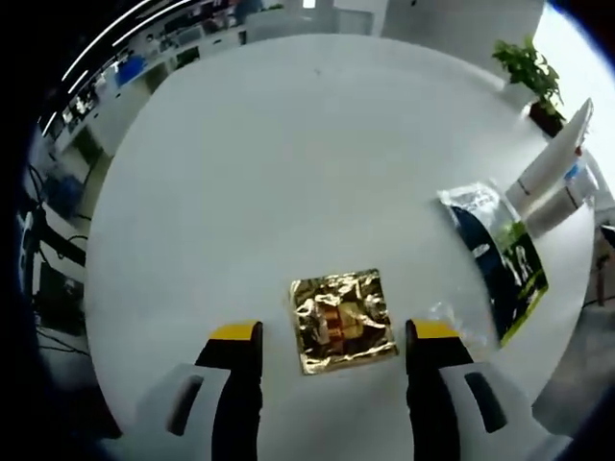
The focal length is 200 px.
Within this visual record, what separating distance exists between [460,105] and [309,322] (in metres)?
0.453

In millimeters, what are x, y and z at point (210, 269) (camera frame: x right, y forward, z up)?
(-88, 135, -25)

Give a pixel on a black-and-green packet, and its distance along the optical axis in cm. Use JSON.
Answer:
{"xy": [502, 261], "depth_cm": 14.0}

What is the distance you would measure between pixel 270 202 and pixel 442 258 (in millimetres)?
147

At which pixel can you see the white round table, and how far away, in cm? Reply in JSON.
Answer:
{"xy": [269, 163], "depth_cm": 17.8}

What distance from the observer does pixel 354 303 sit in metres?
0.130

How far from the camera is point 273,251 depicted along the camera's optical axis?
143 mm

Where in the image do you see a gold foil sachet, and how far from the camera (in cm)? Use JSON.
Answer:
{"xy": [344, 320], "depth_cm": 12.5}

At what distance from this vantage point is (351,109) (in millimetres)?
223

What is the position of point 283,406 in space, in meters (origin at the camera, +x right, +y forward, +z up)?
(-0.029, 0.098, -0.114)

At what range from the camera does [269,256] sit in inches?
5.56

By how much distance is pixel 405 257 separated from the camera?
0.473 ft

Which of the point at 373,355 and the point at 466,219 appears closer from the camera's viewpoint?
the point at 373,355

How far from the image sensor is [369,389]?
105mm

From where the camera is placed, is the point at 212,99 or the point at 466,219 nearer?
the point at 466,219

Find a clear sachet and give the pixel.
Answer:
(452, 312)

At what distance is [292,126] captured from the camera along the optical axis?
0.203m

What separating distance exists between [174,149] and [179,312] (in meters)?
0.205

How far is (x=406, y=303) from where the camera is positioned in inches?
5.13

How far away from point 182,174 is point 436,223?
25.9cm

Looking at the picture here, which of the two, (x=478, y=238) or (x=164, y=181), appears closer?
(x=478, y=238)
